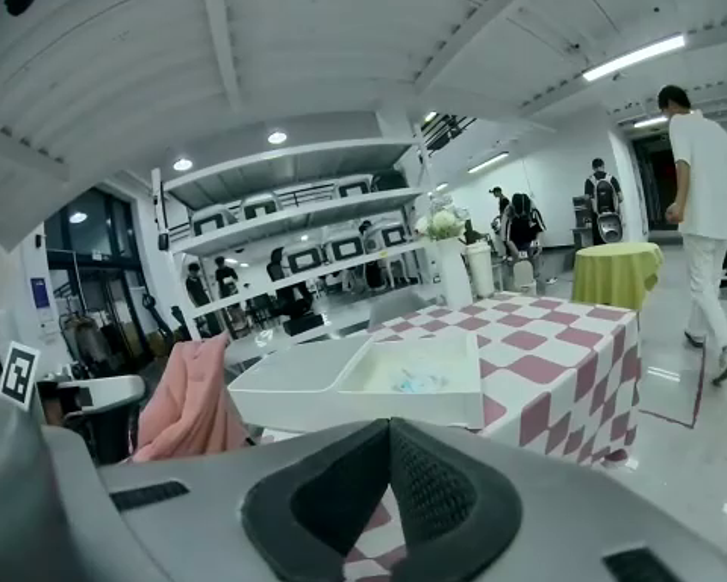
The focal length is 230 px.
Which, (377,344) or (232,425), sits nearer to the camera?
(377,344)

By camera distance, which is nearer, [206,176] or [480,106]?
[206,176]

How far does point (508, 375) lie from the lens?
12.68 inches

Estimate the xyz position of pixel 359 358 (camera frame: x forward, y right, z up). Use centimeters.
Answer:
(39.1, -0.8, -11.9)

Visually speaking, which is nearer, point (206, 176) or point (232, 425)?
point (232, 425)

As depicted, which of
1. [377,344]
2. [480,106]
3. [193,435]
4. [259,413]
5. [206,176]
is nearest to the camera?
[259,413]

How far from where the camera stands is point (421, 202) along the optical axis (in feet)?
6.74

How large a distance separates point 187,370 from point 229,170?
1.34 metres

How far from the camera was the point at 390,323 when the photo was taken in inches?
31.35

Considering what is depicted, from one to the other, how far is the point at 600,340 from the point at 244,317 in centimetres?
600.1

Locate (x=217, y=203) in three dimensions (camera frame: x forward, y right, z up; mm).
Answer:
(1871, -1332, 794)

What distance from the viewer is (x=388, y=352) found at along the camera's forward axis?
0.45 m

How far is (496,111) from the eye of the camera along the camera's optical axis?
2.66 meters

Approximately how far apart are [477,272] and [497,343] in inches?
14.32

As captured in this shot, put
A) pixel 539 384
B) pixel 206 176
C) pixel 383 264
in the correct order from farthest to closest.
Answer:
pixel 383 264 > pixel 206 176 > pixel 539 384

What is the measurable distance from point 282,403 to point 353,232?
1616mm

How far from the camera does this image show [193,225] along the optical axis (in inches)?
58.81

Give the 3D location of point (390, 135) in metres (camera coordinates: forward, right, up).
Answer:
(2.314, 0.262, 1.757)

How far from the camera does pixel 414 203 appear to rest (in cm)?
202.9

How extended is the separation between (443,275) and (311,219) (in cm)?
134.3

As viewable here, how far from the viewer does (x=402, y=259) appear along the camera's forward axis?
16.679 ft

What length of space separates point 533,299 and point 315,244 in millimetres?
1518

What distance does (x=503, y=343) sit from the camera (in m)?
0.42
